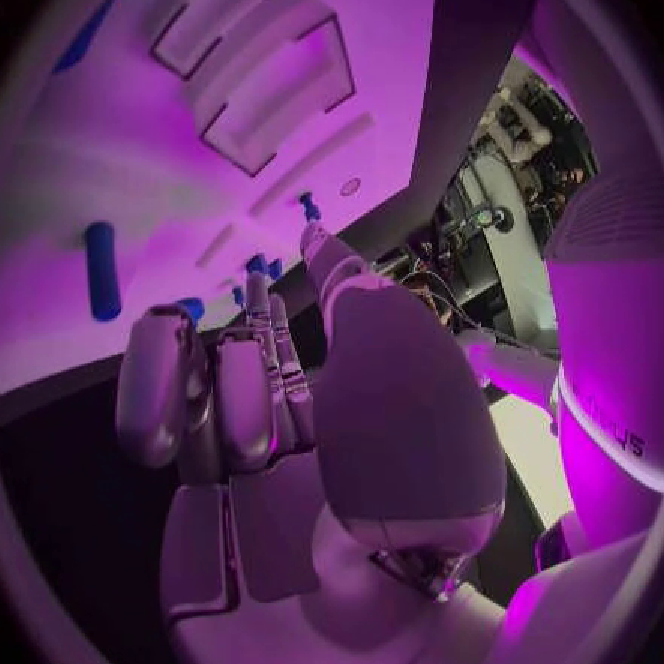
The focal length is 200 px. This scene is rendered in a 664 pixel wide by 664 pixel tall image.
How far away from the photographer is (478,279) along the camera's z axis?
1.183m

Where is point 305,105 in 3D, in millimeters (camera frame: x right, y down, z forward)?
(-13, -86, 73)

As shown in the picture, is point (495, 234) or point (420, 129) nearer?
point (420, 129)

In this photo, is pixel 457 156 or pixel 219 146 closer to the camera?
pixel 219 146

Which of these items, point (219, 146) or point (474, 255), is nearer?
point (219, 146)

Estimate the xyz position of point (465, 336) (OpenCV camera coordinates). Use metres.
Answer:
(0.351, 0.010, 0.466)

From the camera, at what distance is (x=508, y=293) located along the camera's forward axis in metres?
2.031

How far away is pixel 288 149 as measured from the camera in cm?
11.0

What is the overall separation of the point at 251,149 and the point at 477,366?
1.870 feet

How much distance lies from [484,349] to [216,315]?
1.950 ft

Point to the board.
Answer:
[68,140]

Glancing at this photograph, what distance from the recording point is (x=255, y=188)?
0.127 metres

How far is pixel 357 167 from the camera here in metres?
0.160

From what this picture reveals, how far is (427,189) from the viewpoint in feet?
1.000

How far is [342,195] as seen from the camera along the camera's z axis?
0.628 feet

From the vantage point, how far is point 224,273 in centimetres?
20.3

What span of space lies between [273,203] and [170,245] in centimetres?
8.5

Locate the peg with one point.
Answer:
(101, 267)

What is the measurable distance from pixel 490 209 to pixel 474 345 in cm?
123.8
